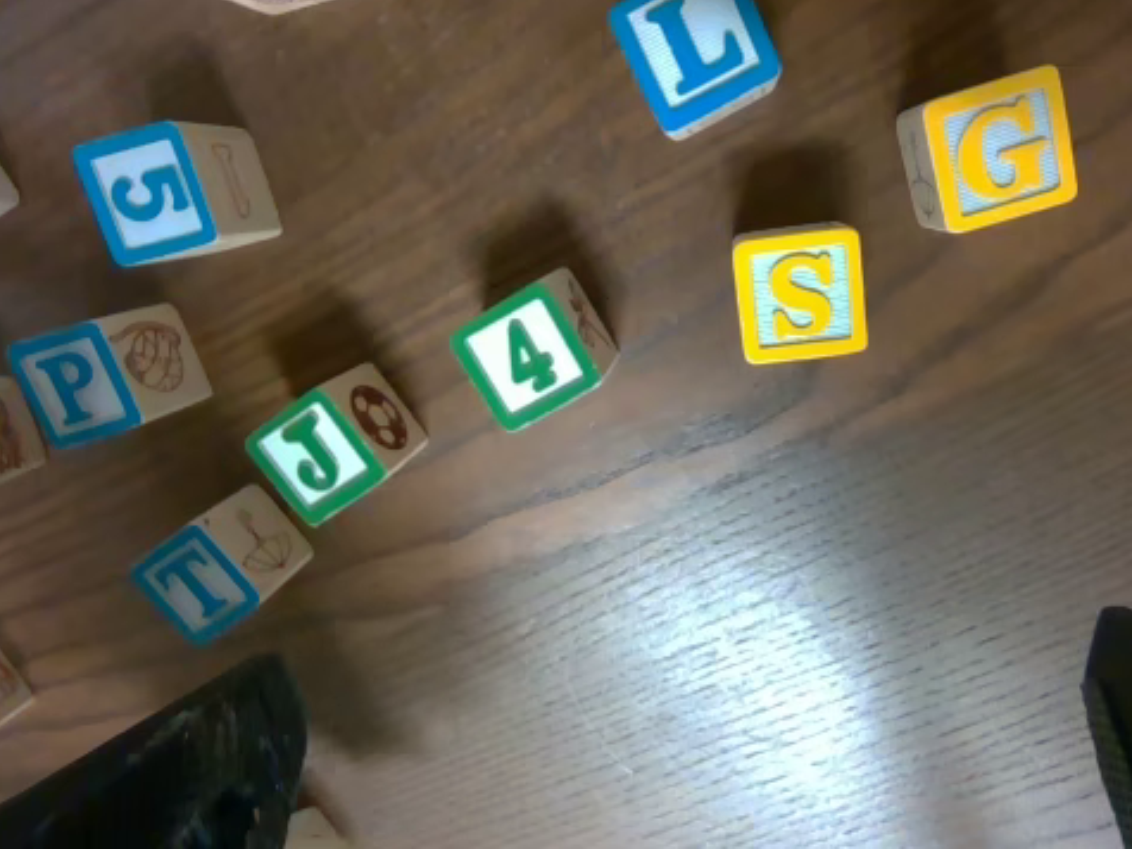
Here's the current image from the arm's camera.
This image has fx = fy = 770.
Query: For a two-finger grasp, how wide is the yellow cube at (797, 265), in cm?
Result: 3.0 cm.
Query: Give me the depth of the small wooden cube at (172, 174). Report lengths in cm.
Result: 18.8 cm.
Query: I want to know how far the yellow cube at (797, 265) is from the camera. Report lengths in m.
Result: 0.182 m.
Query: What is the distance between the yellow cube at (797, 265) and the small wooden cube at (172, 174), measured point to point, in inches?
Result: 6.1 in.
